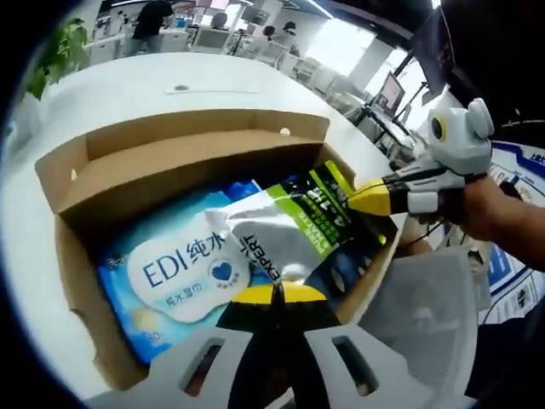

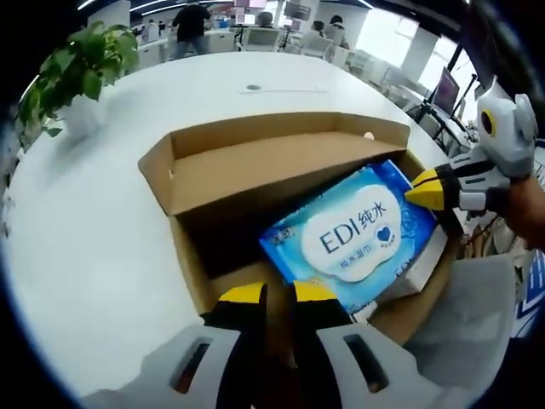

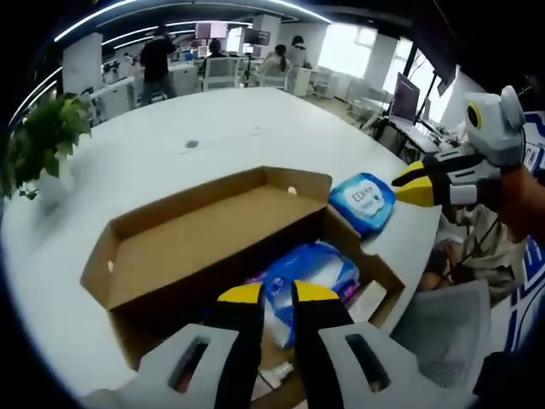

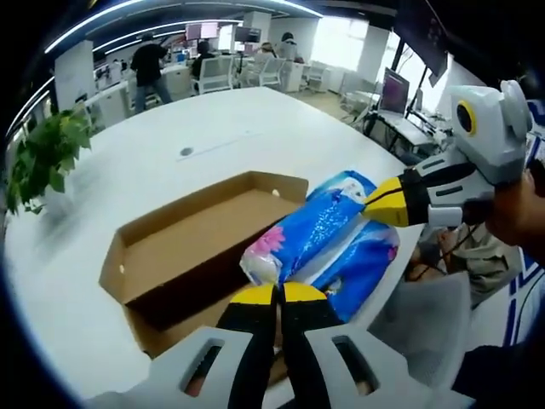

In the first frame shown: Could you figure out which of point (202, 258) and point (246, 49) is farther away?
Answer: Point (246, 49) lies farther out.
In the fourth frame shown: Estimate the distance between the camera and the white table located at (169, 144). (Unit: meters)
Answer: Depth: 0.481 m.
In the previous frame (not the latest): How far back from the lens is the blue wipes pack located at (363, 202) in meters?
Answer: Depth: 0.326 m.
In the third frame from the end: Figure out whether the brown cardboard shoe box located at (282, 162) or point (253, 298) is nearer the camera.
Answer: Point (253, 298) is nearer.
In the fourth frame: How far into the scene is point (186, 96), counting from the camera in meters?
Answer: About 2.264 m.
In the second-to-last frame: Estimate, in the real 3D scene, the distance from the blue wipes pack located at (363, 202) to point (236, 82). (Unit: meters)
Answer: About 2.531 m, straight-line.
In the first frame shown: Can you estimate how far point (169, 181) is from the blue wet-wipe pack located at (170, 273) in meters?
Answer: roughly 0.068 m
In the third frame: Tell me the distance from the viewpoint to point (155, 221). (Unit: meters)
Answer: Close to 0.237 m.
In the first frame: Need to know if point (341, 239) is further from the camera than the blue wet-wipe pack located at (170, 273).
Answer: Yes.
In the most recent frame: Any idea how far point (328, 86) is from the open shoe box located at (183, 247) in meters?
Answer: Straight line: 5.265 m.
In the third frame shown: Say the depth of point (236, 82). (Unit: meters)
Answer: Somewhere near 2.053 m.
